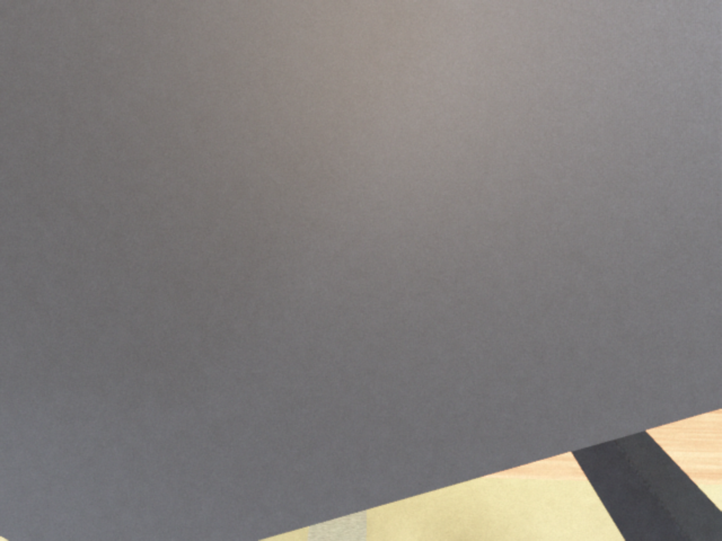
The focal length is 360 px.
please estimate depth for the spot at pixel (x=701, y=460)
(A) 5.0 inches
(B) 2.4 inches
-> (A)
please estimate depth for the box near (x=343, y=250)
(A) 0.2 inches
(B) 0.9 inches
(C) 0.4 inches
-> (B)
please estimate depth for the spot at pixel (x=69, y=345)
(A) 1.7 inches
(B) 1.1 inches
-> (B)
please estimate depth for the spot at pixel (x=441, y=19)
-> 0.7 inches.
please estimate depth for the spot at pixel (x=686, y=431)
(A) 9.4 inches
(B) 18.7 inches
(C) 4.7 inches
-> (C)
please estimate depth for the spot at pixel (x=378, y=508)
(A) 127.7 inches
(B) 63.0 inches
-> (B)
